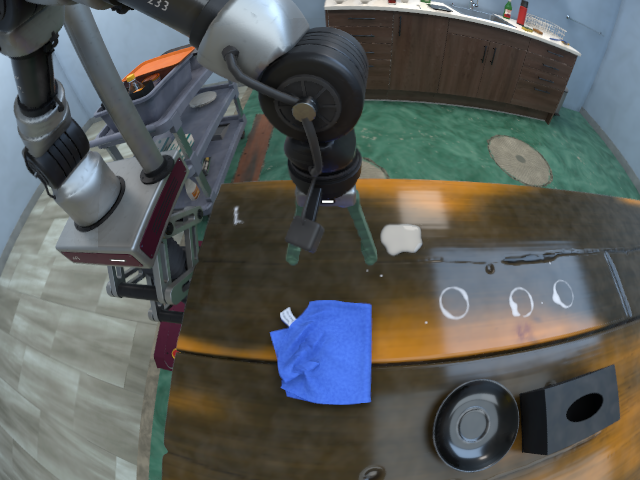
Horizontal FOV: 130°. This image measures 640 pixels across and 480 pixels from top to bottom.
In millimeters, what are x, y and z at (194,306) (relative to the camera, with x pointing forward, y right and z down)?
(565, -274, 145)

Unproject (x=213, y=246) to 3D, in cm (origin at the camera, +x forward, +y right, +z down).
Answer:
(64.8, -25.6, 1.6)

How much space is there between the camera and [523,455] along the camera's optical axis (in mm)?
331

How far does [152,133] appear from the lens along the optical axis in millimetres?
1019

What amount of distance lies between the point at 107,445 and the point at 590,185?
12.973ft

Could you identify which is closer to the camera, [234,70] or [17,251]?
[234,70]

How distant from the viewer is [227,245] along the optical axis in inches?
25.44

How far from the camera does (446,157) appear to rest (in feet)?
6.102

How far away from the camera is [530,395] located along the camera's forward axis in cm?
36.8

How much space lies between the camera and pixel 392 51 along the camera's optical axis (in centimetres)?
185.5

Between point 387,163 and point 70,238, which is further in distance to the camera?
point 387,163

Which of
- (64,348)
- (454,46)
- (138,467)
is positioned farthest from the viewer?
(454,46)

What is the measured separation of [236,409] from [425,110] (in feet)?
8.364

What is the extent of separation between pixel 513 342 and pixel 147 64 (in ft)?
6.700

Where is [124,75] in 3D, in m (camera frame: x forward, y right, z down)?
(2.416, -2.346, -1.974)

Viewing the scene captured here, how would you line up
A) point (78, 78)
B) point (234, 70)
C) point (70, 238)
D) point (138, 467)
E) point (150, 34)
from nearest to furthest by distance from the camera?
point (234, 70) → point (70, 238) → point (138, 467) → point (150, 34) → point (78, 78)

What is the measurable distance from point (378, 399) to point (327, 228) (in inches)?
15.17

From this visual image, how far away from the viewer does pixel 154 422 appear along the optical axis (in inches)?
40.38

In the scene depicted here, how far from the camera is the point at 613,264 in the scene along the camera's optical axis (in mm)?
515

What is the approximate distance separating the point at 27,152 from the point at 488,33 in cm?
271.6

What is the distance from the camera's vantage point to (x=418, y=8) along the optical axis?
59.88 inches

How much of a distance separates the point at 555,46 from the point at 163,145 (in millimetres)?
3157

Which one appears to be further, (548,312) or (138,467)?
(138,467)
